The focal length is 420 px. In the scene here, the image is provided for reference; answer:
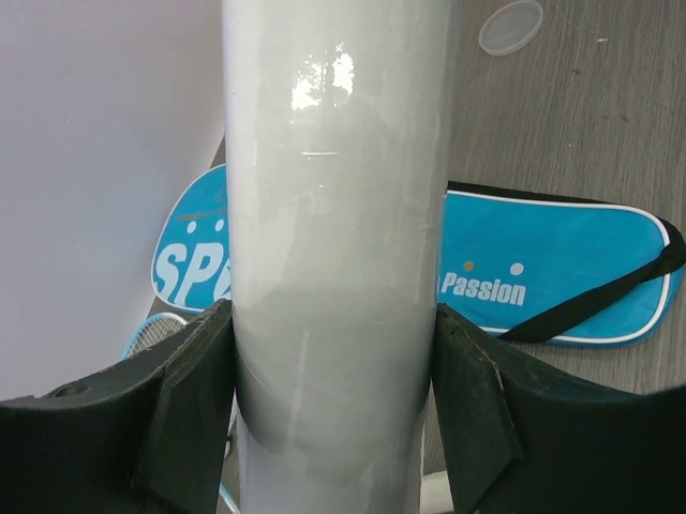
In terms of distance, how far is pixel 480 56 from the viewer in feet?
1.510

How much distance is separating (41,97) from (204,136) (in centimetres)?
25.2

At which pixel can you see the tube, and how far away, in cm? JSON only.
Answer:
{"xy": [338, 214], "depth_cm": 9.7}

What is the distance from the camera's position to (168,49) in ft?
2.351

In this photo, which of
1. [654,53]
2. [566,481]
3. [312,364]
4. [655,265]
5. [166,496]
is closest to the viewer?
[566,481]

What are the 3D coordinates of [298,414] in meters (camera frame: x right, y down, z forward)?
(-0.012, 0.041, 0.110)

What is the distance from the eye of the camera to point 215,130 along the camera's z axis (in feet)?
2.601

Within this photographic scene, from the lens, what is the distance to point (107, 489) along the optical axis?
0.065 metres

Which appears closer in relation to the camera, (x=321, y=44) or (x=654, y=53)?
(x=321, y=44)

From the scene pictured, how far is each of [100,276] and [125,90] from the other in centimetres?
30.2

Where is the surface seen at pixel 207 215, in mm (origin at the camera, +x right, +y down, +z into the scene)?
(-214, -68, 658)

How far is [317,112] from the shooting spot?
9.2cm

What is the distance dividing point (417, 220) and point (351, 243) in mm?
18

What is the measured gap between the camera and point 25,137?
57.9cm

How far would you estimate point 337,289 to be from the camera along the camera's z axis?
0.101 m

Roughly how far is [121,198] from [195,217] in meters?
0.126

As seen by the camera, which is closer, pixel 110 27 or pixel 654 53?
pixel 654 53

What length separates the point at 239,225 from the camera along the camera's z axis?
108mm
